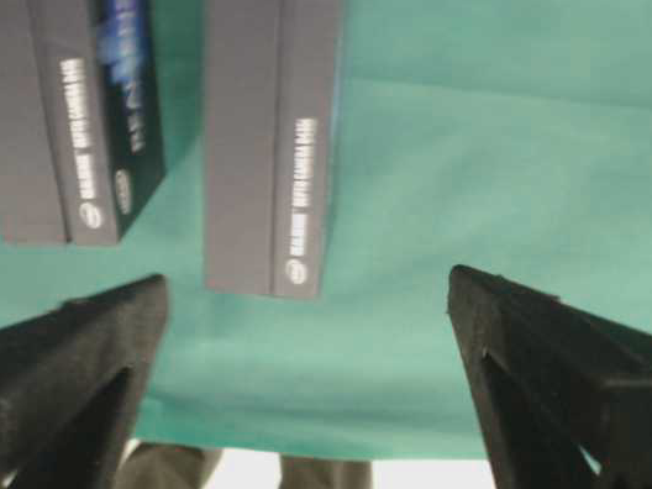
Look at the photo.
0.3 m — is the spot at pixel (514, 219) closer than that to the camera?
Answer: no
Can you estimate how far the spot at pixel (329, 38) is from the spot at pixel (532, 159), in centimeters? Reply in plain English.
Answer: distance from the spot at pixel (532, 159) to the spot at pixel (329, 38) is roughly 15.3 cm
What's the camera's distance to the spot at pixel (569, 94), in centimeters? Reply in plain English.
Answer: Seen from the camera, the spot at pixel (569, 94) lies at a depth of 40.2 cm.
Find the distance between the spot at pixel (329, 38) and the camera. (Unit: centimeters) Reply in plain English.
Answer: The spot at pixel (329, 38) lies at roughly 31.1 cm from the camera.
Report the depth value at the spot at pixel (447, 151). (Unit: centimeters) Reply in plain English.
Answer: The z-distance from the camera to the spot at pixel (447, 151) is 41.8 cm.
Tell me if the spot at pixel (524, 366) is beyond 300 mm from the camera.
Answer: no
